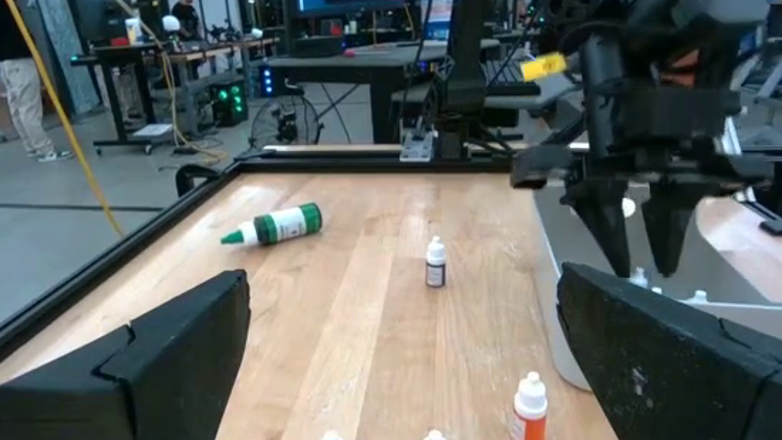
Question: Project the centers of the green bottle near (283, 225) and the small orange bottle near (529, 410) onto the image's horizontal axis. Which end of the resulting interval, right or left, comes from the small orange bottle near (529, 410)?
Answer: right

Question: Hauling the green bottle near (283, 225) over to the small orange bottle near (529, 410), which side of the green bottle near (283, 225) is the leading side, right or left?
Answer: right

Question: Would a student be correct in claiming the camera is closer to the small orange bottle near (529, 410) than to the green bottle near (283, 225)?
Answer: yes

